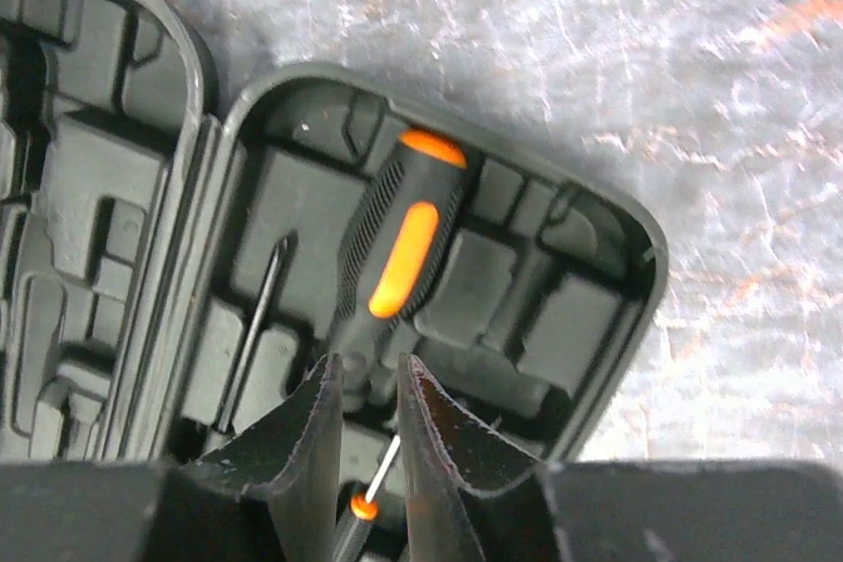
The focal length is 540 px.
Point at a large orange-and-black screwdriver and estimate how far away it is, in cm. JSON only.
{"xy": [398, 235], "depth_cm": 16.6}
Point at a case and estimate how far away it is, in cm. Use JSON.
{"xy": [73, 212], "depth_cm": 18.4}
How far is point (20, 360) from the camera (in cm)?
22.0
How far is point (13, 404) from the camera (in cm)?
22.3
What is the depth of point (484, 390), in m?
0.20
